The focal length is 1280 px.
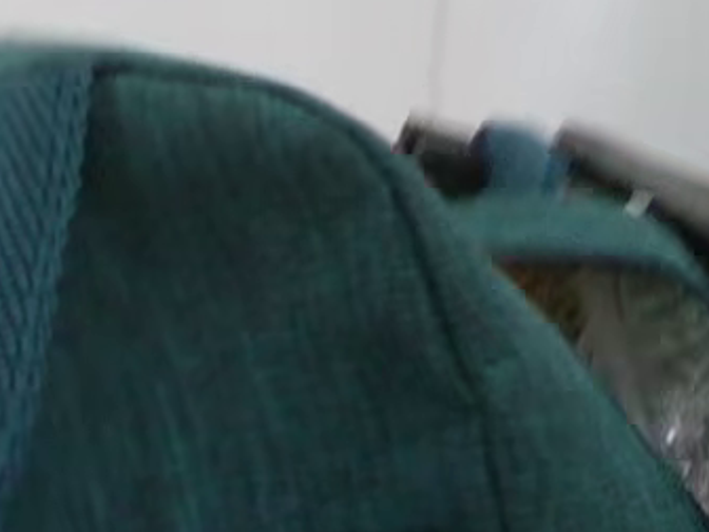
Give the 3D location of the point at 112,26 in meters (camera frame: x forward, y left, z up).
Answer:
(0.515, 0.097, 0.097)

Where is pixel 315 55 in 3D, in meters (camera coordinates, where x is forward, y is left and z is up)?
(0.617, 0.019, 0.100)

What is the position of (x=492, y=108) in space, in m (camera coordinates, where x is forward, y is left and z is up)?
(0.743, -0.078, 0.089)

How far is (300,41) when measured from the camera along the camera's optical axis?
608 millimetres

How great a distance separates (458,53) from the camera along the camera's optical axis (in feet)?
2.340

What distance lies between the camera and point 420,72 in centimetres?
68.6

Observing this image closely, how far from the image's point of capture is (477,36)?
0.726 metres

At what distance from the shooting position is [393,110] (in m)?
0.669

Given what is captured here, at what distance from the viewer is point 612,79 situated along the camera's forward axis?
0.853 m

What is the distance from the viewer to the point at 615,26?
85.1 cm

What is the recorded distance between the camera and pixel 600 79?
2.756ft

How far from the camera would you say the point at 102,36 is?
510 mm
